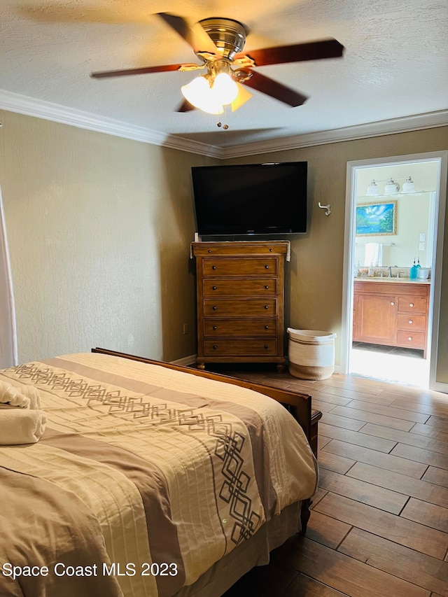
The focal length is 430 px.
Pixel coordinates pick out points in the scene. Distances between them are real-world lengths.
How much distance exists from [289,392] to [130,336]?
2.50 m

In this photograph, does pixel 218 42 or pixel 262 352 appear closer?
pixel 218 42

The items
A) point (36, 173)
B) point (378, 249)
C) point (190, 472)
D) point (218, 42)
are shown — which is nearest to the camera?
point (190, 472)

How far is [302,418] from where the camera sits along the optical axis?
1896 mm

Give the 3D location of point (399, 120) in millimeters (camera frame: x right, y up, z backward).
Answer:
(1558, 1580, -3791)

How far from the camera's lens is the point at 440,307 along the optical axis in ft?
12.6

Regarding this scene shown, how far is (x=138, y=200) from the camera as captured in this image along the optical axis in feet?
13.5

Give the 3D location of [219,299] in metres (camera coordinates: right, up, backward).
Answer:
(-0.05, -0.01, -4.44)

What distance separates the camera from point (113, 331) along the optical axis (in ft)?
13.0

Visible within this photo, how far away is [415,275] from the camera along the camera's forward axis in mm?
5547

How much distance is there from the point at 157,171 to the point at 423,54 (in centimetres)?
260

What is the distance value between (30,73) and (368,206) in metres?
4.79

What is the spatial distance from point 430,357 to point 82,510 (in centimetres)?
364

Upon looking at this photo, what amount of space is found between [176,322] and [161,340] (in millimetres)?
278

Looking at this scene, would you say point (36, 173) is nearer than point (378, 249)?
Yes

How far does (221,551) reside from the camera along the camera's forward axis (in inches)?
53.4

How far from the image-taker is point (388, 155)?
4008 mm

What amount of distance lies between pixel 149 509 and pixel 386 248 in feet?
18.7

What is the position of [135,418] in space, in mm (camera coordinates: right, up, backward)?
(-332, -449, -1602)

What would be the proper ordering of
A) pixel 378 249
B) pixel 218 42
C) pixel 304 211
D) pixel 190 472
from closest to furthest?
pixel 190 472 → pixel 218 42 → pixel 304 211 → pixel 378 249

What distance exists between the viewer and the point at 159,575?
118 centimetres

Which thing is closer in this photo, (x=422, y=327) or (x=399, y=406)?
(x=399, y=406)

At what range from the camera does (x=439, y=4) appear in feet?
6.25
